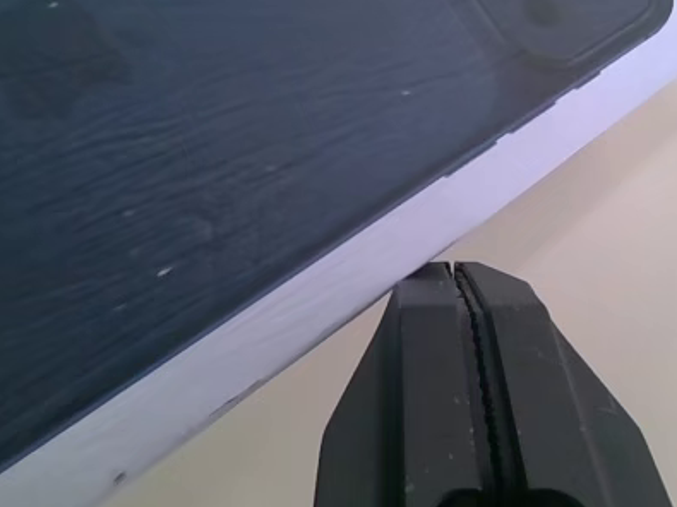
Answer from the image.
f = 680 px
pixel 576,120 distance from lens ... 0.11 m.
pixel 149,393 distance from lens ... 0.08 m.
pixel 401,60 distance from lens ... 0.10 m.
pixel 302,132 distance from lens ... 0.09 m.
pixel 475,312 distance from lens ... 0.08 m.
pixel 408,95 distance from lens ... 0.10 m.
